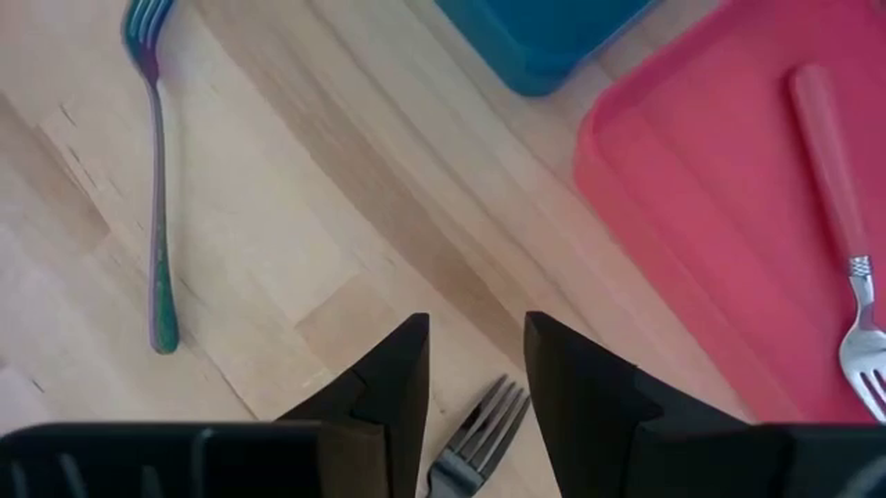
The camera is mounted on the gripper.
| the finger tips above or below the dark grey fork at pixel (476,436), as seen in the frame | above |
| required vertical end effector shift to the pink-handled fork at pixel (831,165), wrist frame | up: 0.020 m |
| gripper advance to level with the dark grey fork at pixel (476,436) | 0.079 m |
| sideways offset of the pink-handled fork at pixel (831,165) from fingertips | right: 0.175 m |
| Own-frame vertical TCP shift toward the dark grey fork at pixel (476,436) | down |
